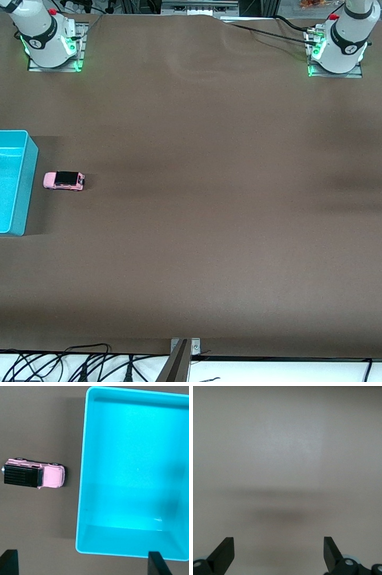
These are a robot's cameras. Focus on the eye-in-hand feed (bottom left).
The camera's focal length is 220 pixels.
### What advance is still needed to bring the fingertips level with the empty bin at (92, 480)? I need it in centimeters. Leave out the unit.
33.6

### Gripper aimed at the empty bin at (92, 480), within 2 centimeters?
yes

